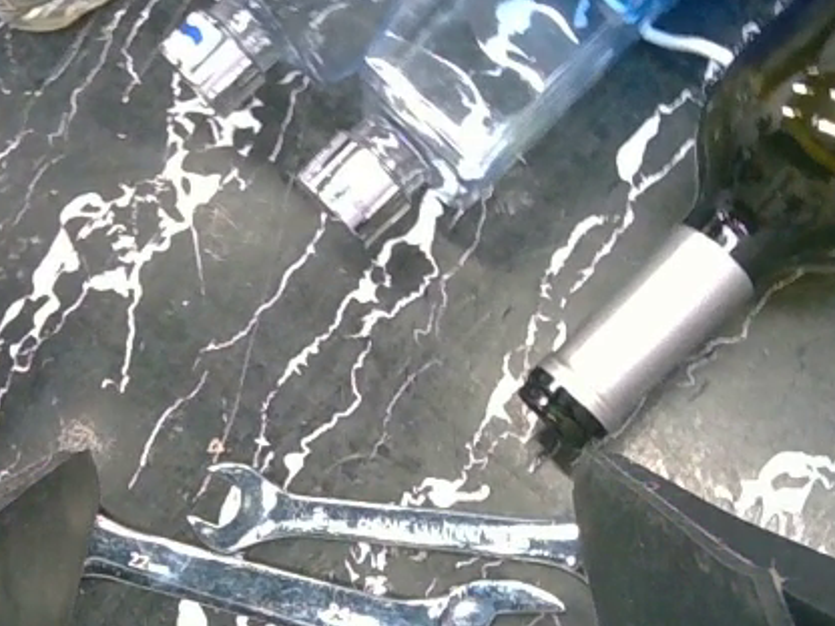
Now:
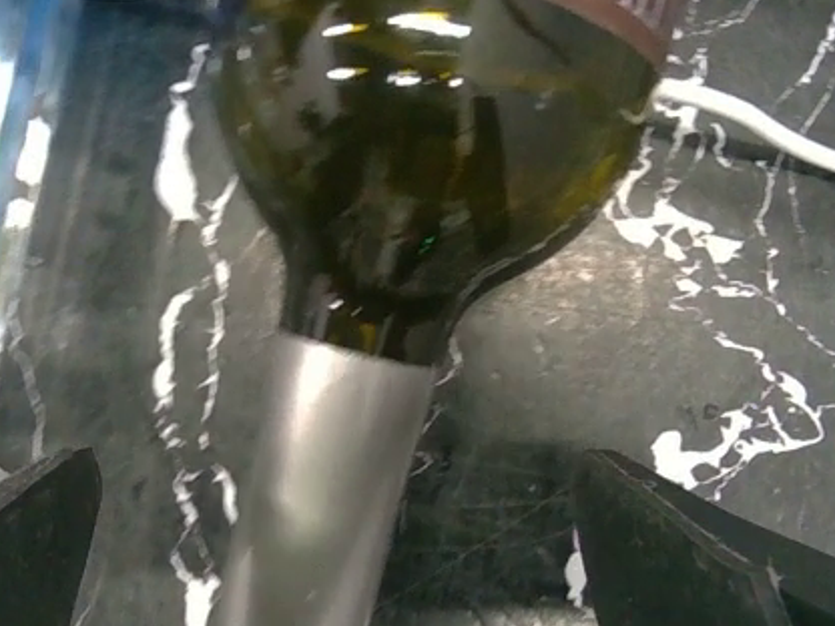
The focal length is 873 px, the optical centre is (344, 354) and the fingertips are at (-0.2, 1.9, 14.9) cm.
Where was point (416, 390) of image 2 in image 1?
[742, 294]
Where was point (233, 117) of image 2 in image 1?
[718, 111]
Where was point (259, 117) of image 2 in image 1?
[732, 118]
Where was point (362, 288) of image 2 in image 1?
[754, 214]
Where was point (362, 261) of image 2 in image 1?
[757, 205]
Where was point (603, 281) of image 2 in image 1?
out of view
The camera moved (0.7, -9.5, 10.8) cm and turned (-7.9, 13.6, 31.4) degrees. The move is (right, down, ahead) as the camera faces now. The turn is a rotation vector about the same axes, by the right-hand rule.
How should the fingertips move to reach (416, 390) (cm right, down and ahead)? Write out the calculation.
Same point in image 1: (742, 294)
Lens distortion: small
Corrected for the turn = (742, 294) rotated by (7.9, -13.6, -31.4) degrees = (414, 45)
Parallax in y = 45 − 390 = -345 px
Pixels from centre = 45 − 354 = -309 px
Depth = (focal length × move down − pixels from centre × move ahead) ÷ parallax = (873 × (-9.5) − (-309) × 10.8) ÷ (-345) = (-8293.5 − (-3337.2)) ÷ (-345) = -4956.3 ÷ (-345) = 14.4 cm
Right of the camera = (x − centre x) × depth ÷ focal length = (416 − 344) × 14.4 ÷ 873 = 1.2 cm
Down from the camera = (y − centre y) × depth ÷ focal length = (390 − 354) × 14.4 ÷ 873 = 0.6 cm
Offset = (right, down, depth) − fingertips = (1.2, 0.6, 14.4) − (-0.2, 1.9, 14.9) = (1.4, -1.3, -0.5) cm
Between the fingers? maybe
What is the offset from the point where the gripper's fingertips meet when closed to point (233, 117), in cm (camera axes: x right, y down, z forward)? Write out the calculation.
Same point in image 1: (718, 111)
Lens distortion: small
Corrected for the turn = (718, 111) rotated by (7.9, -13.6, -31.4) degrees = (305, -112)
Parallax in y = -112 − 117 = -229 px
Pixels from centre = -112 − 354 = -466 px
Depth = (focal length × move down − pixels from centre × move ahead) ÷ parallax = (873 × (-9.5) − (-466) × 10.8) ÷ (-229) = (-8293.5 − (-5032.8)) ÷ (-229) = -3260.7 ÷ (-229) = 14.2 cm
Right of the camera = (x − centre x) × depth ÷ focal length = (233 − 344) × 14.2 ÷ 873 = -1.8 cm
Down from the camera = (y − centre y) × depth ÷ focal length = (117 − 354) × 14.2 ÷ 873 = -3.9 cm
Offset = (right, down, depth) − fingertips = (-1.8, -3.9, 14.2) − (-0.2, 1.9, 14.9) = (-1.6, -5.8, -0.7) cm
Between the fingers? no
